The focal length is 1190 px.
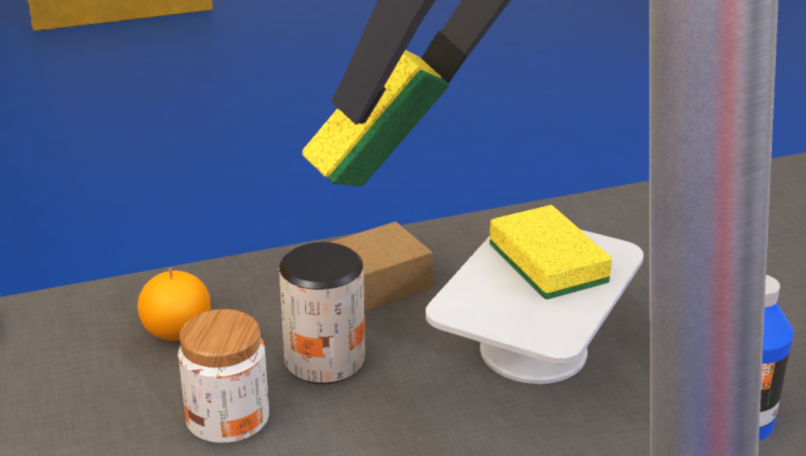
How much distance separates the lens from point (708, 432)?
0.62 metres

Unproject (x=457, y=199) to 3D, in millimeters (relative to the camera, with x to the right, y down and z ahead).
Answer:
(122, -65, 2648)

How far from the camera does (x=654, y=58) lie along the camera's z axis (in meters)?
0.56

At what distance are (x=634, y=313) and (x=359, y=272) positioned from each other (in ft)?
0.98

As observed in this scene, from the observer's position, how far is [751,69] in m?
0.54

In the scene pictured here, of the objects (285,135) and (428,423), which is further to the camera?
(285,135)

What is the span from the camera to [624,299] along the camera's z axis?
3.906 ft

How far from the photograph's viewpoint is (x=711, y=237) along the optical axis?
1.884 feet

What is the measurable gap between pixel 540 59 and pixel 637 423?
2.40 meters

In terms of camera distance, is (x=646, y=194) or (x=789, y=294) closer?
(x=789, y=294)

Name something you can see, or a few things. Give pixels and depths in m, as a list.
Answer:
- jar (223, 375): 0.961 m

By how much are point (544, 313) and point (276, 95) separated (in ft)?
7.16

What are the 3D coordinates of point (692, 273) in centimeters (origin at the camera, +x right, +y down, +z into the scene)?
(14.2, 2.2, 58.5)

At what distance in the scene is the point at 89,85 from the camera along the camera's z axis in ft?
10.41

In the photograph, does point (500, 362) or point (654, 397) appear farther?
point (500, 362)

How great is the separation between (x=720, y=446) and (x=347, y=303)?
0.47 meters

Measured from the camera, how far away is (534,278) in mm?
1053

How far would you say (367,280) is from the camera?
115.4cm
